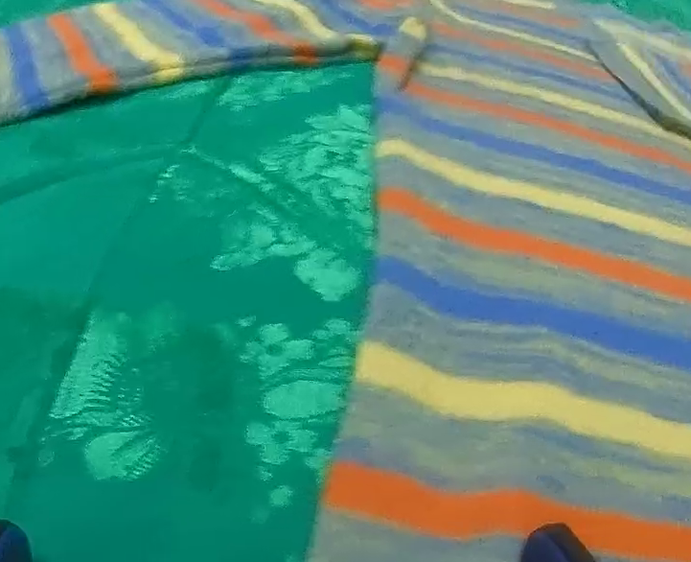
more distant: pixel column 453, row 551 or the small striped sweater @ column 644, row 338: small striped sweater @ column 644, row 338
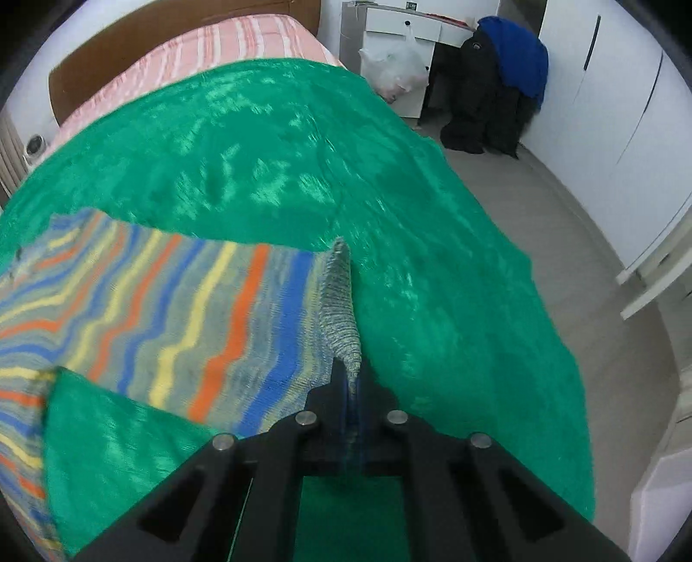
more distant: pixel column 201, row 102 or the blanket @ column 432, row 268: pixel column 201, row 102
